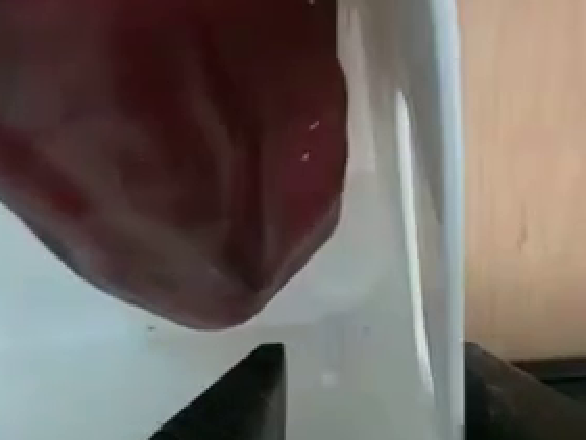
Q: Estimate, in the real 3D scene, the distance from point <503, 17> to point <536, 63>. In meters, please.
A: about 0.014 metres
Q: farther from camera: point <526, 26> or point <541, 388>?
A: point <526, 26>
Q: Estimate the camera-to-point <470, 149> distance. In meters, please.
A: about 0.166 metres
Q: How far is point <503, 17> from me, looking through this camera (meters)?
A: about 0.148 metres
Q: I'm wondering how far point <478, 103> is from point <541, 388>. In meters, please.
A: about 0.091 metres
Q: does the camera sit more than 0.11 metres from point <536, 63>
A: yes
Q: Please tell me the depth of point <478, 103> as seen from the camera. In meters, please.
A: about 0.159 metres
